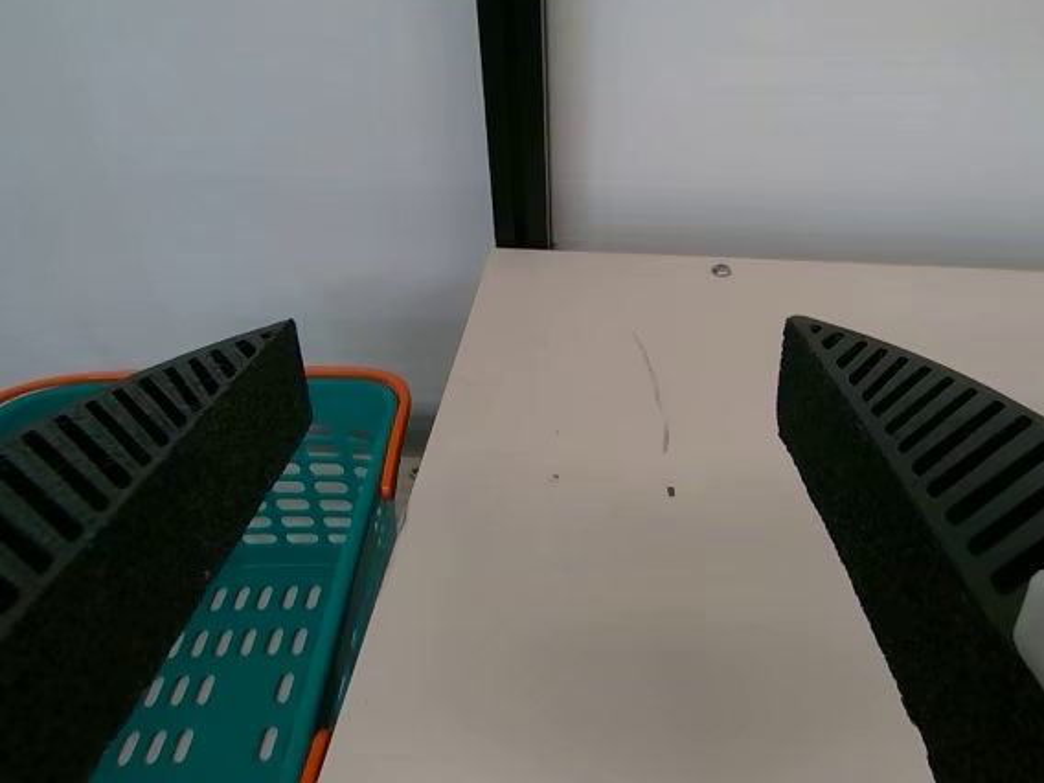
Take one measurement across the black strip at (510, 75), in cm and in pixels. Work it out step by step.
Actual size: about 4.1 cm
Edge pixels: (481, 76), (544, 74)
Size in the image = sqrt((544 - 481)^2 + (76 - 74)^2) = 63 px
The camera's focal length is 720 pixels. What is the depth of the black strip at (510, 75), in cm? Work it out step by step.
Distance = focal length * actual size / size in the image = 720 * 4.1 / 63 = 46.9 cm
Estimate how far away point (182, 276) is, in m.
0.607
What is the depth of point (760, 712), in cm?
27.7
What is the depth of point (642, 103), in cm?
51.0
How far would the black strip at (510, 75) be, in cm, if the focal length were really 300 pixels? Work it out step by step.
Distance = focal length * actual size / size in the image = 300 * 4.1 / 63 = 19.5 cm
